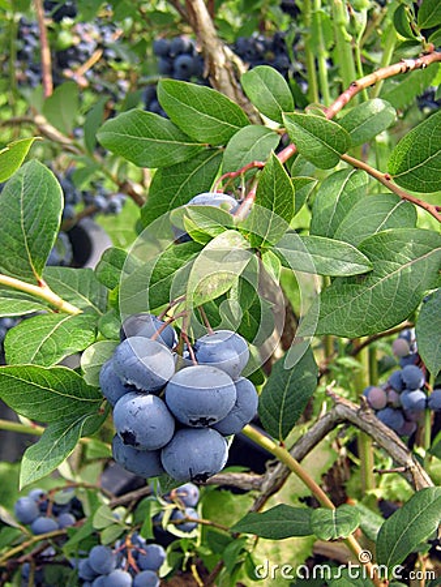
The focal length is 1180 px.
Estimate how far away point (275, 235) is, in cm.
28.1
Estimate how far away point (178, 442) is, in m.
0.269
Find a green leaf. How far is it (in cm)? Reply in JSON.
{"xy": [148, 140], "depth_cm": 36.1}
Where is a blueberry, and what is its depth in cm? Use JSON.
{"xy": [200, 395], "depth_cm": 25.9}
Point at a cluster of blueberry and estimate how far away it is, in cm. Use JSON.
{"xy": [176, 399], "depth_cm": 26.2}
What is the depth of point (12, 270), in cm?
32.8
